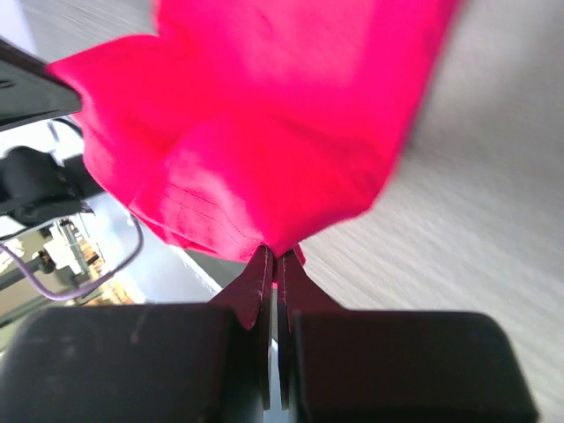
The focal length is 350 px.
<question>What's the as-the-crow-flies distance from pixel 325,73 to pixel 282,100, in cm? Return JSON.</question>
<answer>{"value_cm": 3.4}</answer>
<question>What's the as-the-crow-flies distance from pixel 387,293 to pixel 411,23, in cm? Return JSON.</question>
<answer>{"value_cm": 16.0}</answer>
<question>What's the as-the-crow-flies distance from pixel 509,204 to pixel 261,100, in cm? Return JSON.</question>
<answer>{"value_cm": 14.6}</answer>
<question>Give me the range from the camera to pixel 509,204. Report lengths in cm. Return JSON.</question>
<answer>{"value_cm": 15.1}</answer>
